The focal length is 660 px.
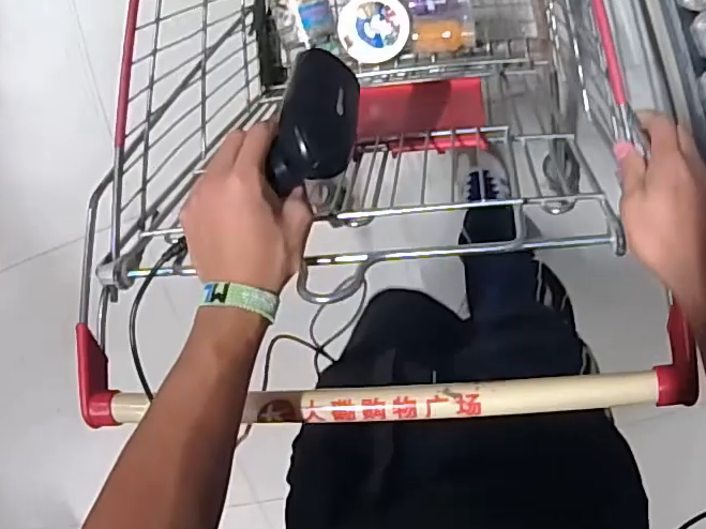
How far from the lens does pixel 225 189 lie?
0.452 m

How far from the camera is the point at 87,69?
141.9 cm

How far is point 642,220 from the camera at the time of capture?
0.433m

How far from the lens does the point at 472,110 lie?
0.685 metres

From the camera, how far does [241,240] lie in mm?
457

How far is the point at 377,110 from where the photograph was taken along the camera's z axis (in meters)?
0.739

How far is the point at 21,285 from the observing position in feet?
5.218

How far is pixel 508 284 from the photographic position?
36.70 inches
